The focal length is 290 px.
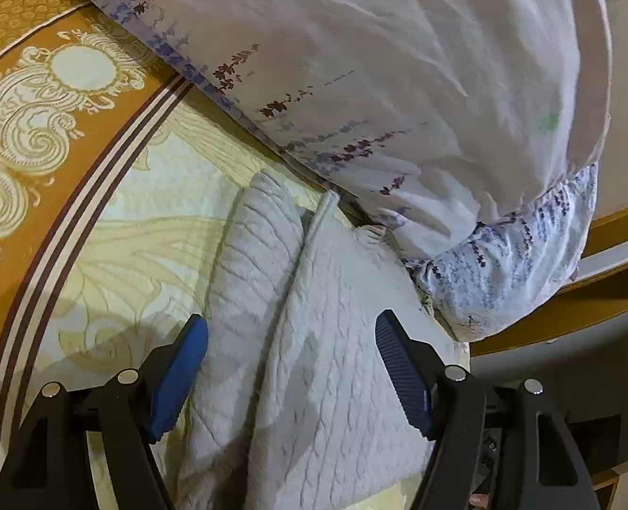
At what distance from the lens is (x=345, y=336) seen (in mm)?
172

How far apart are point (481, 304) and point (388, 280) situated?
0.232 m

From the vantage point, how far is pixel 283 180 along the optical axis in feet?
0.670

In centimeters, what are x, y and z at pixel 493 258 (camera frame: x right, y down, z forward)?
(23.8, 0.7, 33.5)

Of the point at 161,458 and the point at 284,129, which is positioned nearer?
the point at 161,458

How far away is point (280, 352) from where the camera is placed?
0.410 feet

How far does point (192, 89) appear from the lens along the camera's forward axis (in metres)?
0.153

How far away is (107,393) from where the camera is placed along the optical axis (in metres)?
0.059

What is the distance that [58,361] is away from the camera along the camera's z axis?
0.226ft

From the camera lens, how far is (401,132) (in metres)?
0.168

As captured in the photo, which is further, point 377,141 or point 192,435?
point 377,141

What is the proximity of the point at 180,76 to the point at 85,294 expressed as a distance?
143mm

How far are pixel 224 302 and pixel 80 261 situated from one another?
0.217 ft

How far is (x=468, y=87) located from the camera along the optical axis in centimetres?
12.8

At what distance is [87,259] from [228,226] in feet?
0.262

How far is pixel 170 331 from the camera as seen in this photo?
0.112 meters

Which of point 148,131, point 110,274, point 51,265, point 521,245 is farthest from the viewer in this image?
point 521,245

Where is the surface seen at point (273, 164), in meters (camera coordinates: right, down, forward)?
(-0.029, -0.064, 0.200)

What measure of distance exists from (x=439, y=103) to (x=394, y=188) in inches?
3.53

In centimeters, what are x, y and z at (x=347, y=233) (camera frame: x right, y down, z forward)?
(2.6, -1.7, 22.5)

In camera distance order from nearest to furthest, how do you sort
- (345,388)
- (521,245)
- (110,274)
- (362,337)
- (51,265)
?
(51,265) < (110,274) < (345,388) < (362,337) < (521,245)

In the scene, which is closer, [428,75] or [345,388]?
[428,75]

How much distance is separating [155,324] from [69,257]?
1.79 inches
